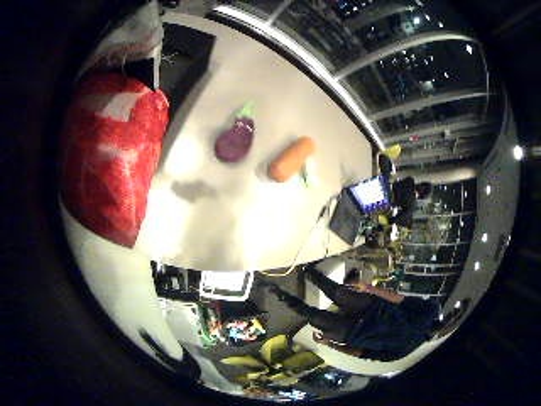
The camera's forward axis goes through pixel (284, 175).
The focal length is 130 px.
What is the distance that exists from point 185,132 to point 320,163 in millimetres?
546

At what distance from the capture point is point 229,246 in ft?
1.038

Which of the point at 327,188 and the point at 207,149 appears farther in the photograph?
the point at 327,188

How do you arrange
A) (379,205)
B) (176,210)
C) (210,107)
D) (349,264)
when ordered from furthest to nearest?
(349,264), (379,205), (210,107), (176,210)

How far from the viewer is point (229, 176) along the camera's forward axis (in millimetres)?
345

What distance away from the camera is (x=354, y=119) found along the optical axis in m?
2.567

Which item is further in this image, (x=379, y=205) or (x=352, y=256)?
(x=352, y=256)

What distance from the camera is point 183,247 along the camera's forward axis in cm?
23.9

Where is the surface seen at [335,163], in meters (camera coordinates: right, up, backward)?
(0.265, 0.039, -0.681)

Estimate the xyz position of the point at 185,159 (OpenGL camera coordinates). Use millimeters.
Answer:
(-270, 27, -274)

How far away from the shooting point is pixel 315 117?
2.008 feet

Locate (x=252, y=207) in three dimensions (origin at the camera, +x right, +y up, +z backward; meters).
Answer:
(-0.110, -0.115, -0.378)

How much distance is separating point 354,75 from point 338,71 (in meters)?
0.957

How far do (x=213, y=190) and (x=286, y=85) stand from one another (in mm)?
520

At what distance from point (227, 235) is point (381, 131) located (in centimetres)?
396.9

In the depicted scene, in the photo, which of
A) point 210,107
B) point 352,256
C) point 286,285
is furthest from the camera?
point 352,256

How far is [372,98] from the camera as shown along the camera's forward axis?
8.038ft

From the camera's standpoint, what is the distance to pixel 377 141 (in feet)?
8.488

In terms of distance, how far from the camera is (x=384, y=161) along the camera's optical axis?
188.9 cm

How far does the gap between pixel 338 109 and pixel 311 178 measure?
589 millimetres

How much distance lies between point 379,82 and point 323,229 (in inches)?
131.72

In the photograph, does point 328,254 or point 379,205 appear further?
point 379,205

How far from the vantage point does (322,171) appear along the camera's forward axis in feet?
1.971
